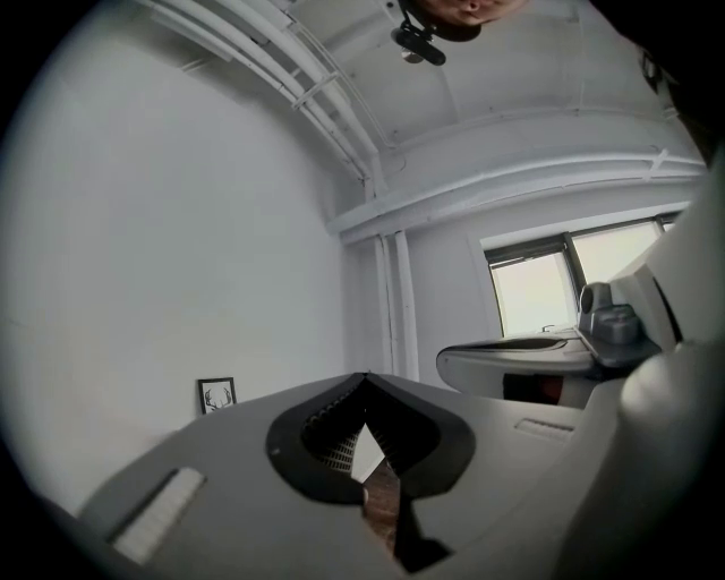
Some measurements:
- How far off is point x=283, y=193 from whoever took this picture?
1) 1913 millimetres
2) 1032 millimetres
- 2
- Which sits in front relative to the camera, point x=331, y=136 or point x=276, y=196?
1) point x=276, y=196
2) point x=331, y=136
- 1
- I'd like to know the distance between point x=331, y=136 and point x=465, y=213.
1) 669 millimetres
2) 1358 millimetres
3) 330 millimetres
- 2
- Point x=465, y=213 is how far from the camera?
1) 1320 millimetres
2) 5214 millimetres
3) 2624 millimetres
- 1
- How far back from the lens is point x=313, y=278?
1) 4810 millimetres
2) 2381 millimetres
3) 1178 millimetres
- 3
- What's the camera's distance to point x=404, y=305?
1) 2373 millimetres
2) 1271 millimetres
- 2
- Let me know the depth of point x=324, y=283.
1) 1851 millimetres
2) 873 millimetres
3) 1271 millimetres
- 3
